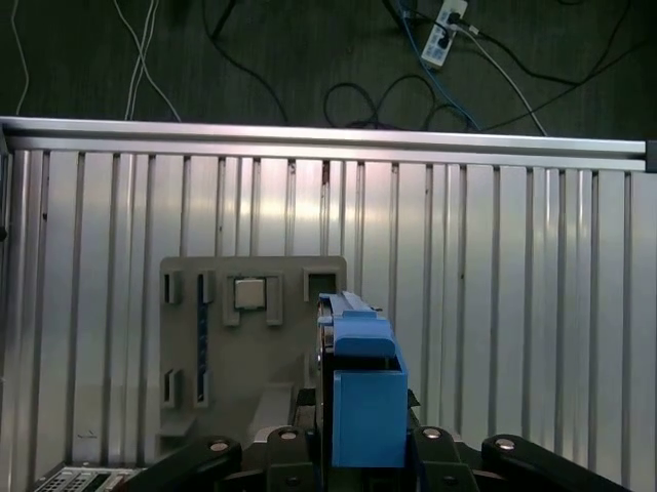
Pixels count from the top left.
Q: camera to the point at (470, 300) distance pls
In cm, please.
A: Close to 47.0 centimeters.
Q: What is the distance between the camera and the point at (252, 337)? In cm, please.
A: 45.3 centimeters from the camera.
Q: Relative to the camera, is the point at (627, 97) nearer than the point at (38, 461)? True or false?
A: False
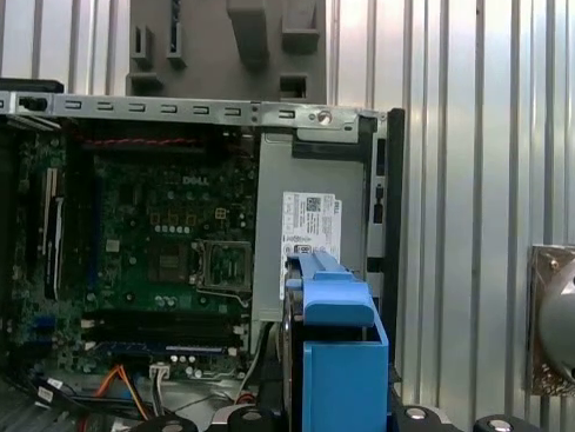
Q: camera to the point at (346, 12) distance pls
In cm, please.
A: Close to 50.1 centimeters.
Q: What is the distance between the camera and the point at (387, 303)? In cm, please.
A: 32.8 centimeters from the camera.
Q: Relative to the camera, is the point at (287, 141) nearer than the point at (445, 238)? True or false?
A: True
